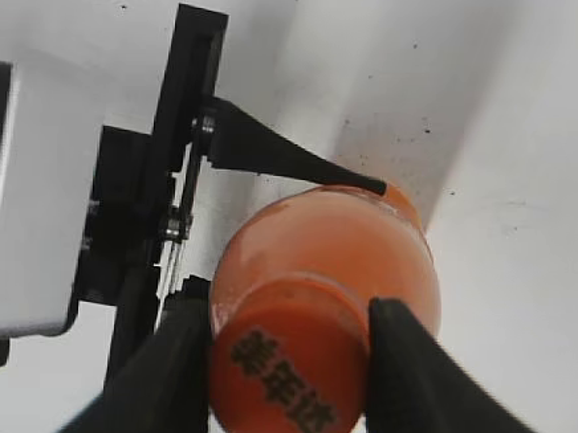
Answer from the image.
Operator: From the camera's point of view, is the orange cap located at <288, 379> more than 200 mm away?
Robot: no
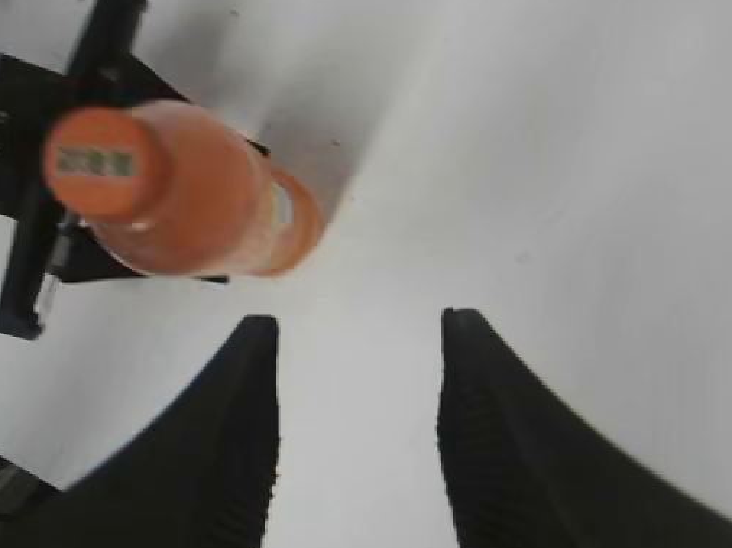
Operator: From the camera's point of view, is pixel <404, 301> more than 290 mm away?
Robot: yes
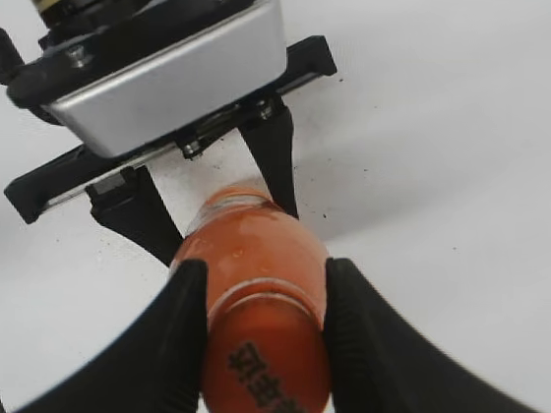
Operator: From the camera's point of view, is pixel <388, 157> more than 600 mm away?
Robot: no
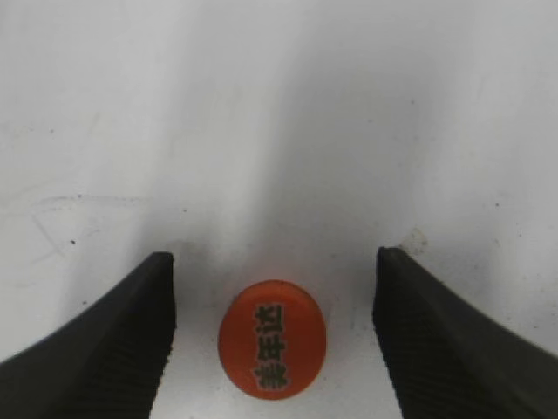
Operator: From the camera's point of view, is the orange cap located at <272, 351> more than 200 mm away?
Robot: no
